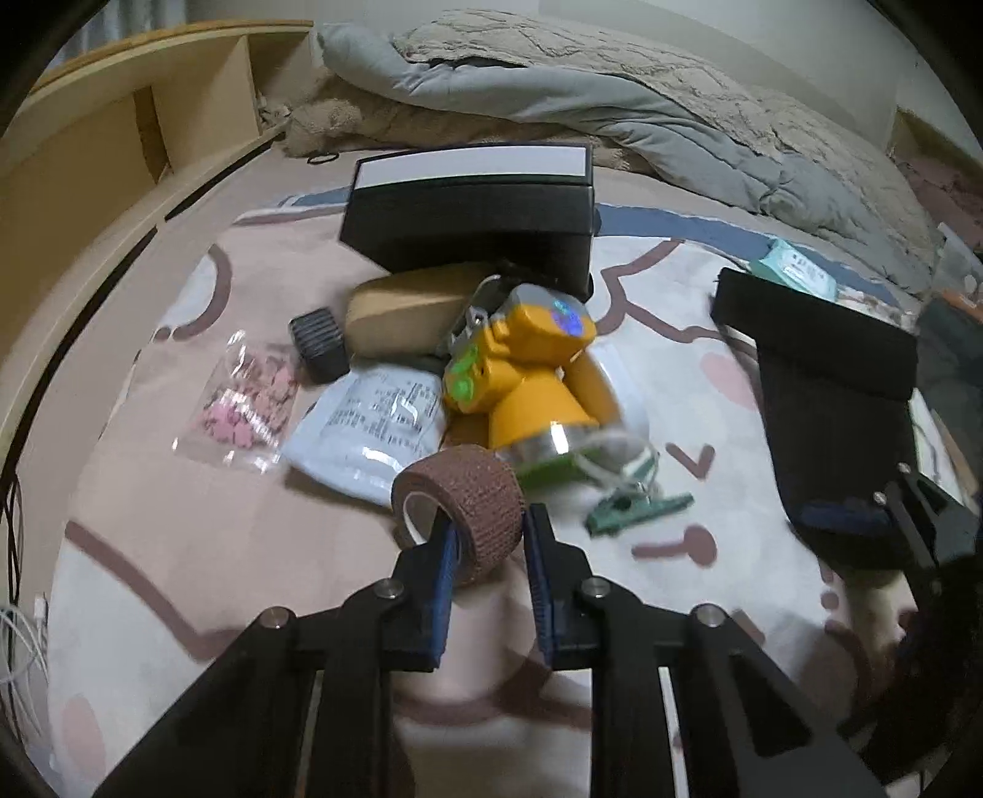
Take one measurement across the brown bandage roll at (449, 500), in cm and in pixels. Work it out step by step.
Real span: about 4.3 cm
Edge pixels: (405, 469), (515, 546)
Apparent span = sqrt((515 - 405)^2 + (546 - 469)^2) = 134 px
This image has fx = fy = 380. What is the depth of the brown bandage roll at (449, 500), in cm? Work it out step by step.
Depth = focal length * real span / apparent span = 380 * 4.3 / 134 = 12.2 cm
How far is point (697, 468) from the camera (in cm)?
17.0
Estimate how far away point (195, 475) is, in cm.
13.4
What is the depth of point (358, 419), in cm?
15.4
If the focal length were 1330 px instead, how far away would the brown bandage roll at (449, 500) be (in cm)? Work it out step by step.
Depth = focal length * real span / apparent span = 1330 * 4.3 / 134 = 42.7 cm
